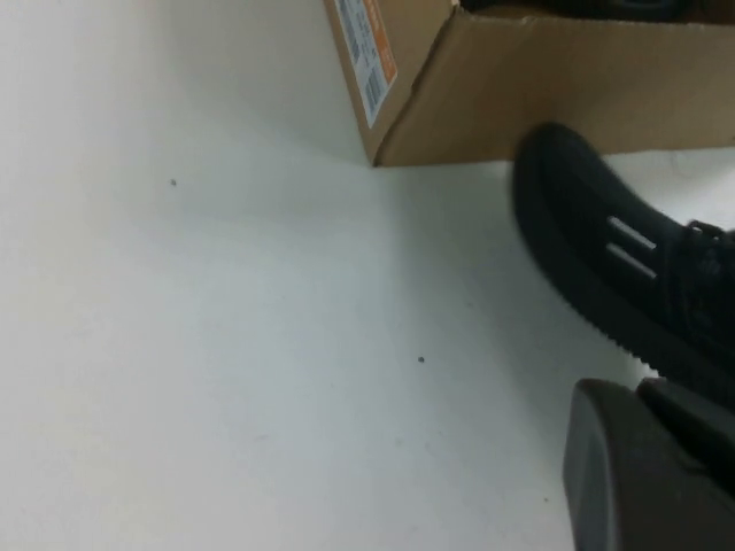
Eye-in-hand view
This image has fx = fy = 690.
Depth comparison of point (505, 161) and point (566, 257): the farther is point (505, 161).
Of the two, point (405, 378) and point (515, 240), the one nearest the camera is point (405, 378).
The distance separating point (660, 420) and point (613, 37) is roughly 0.283 m.
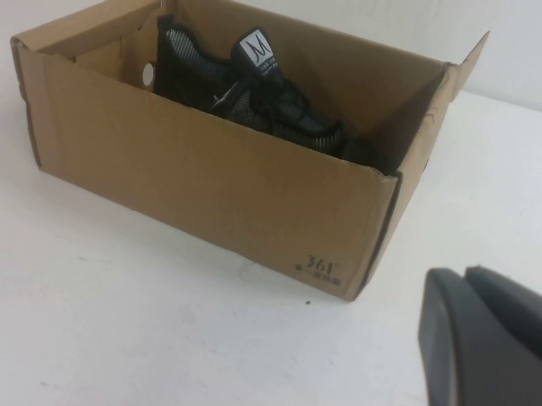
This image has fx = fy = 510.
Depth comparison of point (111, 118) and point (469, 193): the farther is point (469, 193).
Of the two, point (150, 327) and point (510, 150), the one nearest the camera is point (150, 327).
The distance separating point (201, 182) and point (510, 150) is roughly 0.400 m.
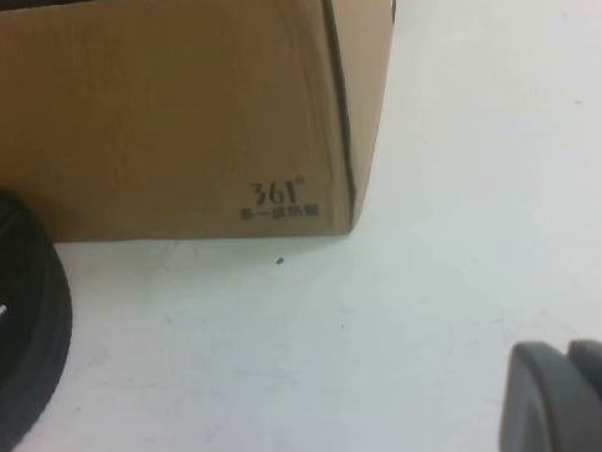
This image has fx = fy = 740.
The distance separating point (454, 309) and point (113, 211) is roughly 0.166 m.
